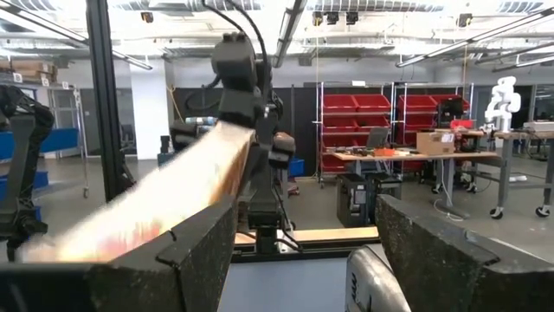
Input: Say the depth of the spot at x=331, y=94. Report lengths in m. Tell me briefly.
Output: 4.36 meters, roughly.
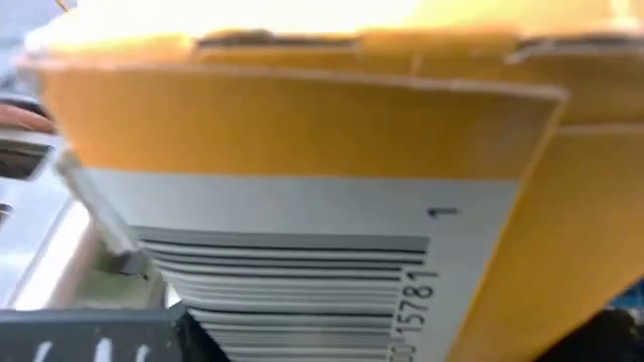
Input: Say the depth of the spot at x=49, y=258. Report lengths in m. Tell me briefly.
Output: 0.23 meters, roughly.
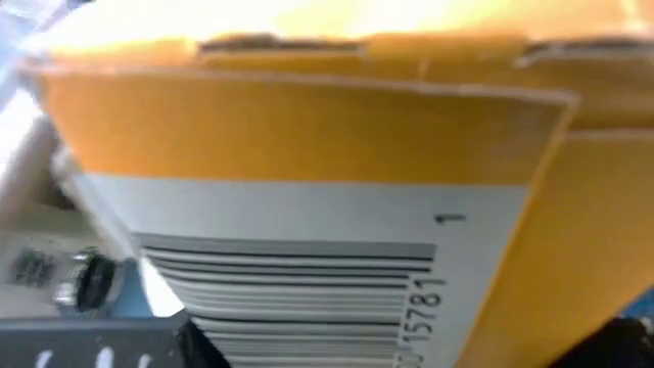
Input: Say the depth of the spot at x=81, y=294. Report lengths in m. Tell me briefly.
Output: 0.25 meters, roughly.
